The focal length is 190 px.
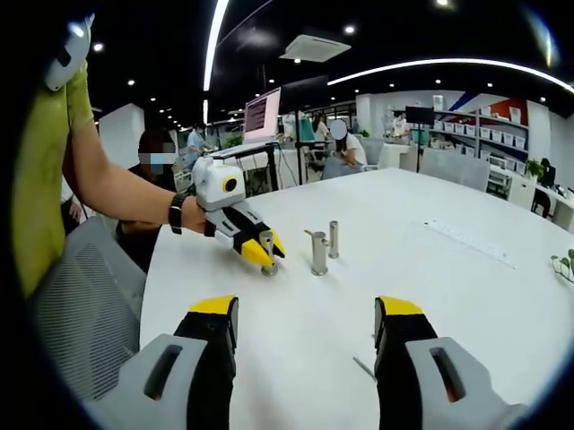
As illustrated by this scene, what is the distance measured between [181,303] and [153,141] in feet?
3.24

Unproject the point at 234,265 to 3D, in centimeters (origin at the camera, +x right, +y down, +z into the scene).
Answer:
(-11.0, 8.4, 30.7)

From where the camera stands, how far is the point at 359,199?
563 millimetres

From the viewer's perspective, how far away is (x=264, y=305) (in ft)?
0.74

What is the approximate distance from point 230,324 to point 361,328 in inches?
5.79

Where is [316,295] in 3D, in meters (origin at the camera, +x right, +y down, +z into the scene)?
(0.023, 0.104, 0.237)

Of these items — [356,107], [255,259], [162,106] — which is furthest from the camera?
[356,107]

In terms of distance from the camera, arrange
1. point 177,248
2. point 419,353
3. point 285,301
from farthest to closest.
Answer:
1. point 177,248
2. point 285,301
3. point 419,353

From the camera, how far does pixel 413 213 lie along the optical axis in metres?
0.44

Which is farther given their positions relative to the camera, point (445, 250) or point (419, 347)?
point (445, 250)

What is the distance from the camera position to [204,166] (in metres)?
0.26

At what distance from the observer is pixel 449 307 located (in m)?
0.17

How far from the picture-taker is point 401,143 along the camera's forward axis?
3864 mm

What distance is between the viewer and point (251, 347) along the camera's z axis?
6.56 inches

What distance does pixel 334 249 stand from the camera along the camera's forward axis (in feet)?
1.00

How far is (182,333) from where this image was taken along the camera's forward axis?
85mm

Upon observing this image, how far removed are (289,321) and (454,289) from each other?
240 mm

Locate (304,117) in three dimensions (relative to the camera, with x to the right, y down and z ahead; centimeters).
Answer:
(6.3, -105.3, 182.9)

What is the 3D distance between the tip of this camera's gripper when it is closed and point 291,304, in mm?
113

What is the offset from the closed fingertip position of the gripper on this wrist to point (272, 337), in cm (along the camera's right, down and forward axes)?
(-3.3, 7.2, 5.4)

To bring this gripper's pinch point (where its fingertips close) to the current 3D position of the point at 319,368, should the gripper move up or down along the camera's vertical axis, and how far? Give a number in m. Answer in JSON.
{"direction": "down", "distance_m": 0.086}

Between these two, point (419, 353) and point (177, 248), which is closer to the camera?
point (419, 353)

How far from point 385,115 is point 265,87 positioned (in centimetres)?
517.2

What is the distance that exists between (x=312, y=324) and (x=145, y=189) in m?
0.36

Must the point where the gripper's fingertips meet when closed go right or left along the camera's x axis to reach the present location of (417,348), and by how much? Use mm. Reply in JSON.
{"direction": "right", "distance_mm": 60}

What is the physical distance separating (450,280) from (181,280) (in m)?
0.44

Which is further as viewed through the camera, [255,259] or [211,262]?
[211,262]
